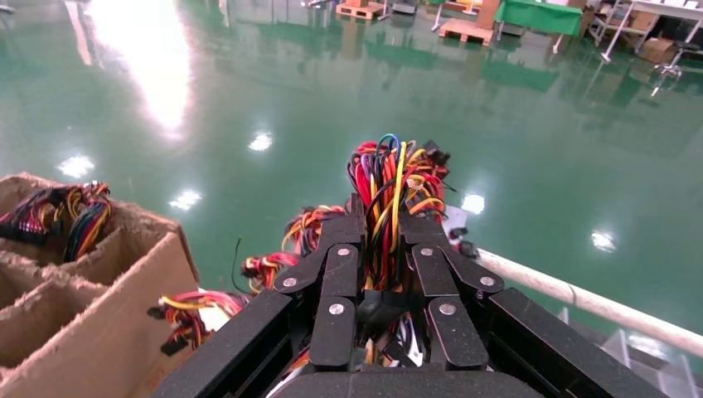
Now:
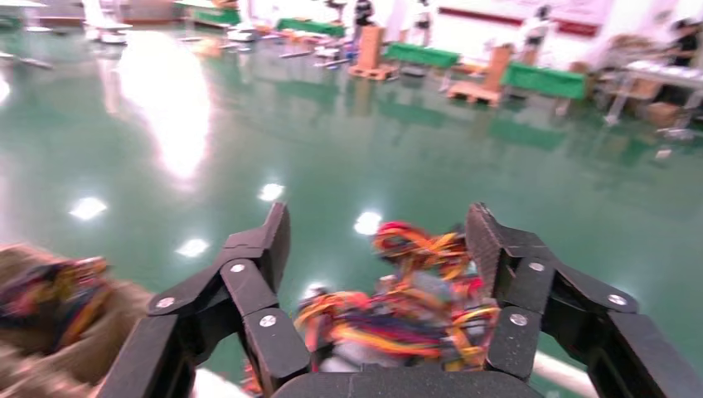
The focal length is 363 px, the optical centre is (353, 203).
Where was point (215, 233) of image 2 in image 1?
[208, 180]
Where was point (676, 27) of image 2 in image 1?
out of view
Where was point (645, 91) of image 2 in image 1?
[644, 25]
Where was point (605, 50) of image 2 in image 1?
out of view
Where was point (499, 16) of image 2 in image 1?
out of view
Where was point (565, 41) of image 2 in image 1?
out of view
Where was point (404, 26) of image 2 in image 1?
out of view
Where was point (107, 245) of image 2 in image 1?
hidden
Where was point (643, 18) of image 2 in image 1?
out of view
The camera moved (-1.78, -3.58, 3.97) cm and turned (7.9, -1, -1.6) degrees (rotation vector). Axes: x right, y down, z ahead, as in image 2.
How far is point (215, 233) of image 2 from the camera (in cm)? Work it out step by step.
Match in image 1: (208, 180)
Lens distortion: small
Corrected for the turn = (208, 180) rotated by (-7.9, 1, 1.6) degrees = (215, 226)
Shift in y = 226 − 233 = -7 px, too small to triangulate
Depth by eye ≈ 188.6 cm
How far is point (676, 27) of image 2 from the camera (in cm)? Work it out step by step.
Match in image 1: out of view, so can't triangulate
Depth by eye ≈ 493.2 cm
